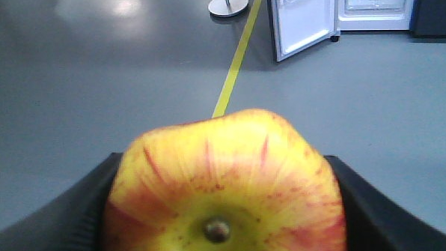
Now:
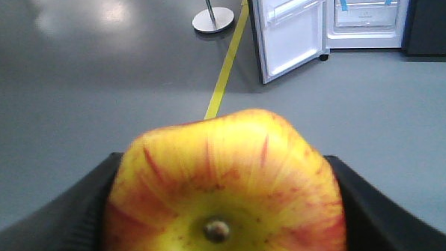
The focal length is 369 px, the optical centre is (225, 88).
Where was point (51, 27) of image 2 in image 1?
[67, 12]
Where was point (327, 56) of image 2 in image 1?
[338, 38]
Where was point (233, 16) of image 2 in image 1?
[248, 1]
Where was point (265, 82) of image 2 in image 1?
[278, 60]
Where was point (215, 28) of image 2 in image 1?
[230, 12]
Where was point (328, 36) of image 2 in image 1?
[339, 18]
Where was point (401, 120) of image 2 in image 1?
[408, 95]
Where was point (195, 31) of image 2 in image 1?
[211, 14]
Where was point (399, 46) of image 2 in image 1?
[407, 28]
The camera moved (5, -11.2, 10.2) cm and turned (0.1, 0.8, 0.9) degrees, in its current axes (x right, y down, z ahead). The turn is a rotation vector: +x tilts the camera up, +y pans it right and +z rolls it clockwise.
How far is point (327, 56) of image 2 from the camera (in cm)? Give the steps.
Match in image 1: (338, 38)
Lens distortion: small
With the camera's turn undone = (338, 38) rotated by (-0.1, -0.8, -0.9) degrees = (332, 37)
Parallax in y = 37 - 56 = -19 px
Pixels from centre = 37 - 88 = -51 px
Depth = (focal length · move down - pixels from centre · move ahead) / parallax = (369 · (-11.2) - (-51) · 10.2) / (-19) = (-4132.8 - (-520.2)) / (-19) = -3612.6 / (-19) = 190.1 cm
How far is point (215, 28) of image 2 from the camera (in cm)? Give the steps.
Match in image 1: (230, 12)
Lens distortion: small
With the camera's turn undone = (230, 12) rotated by (-0.1, -0.8, -0.9) degrees = (224, 13)
Parallax in y = 13 - 28 = -15 px
Pixels from centre = 13 - 88 = -75 px
Depth = (focal length · move down - pixels from centre · move ahead) / parallax = (369 · (-11.2) - (-75) · 10.2) / (-15) = (-4132.8 - (-765)) / (-15) = -3367.8 / (-15) = 224.5 cm
